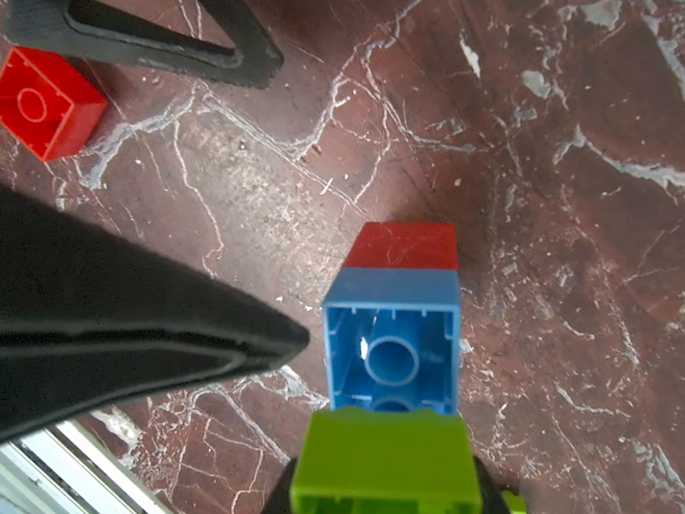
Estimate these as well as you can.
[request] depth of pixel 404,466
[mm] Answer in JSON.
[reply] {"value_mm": 77}
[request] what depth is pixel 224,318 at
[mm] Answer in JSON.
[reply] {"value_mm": 74}
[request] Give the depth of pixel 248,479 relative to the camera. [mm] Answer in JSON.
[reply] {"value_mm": 271}
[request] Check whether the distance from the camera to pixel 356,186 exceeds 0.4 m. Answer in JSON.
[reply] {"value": false}
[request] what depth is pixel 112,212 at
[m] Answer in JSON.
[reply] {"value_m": 0.227}
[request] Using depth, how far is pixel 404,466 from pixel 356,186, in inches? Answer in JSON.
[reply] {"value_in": 5.2}
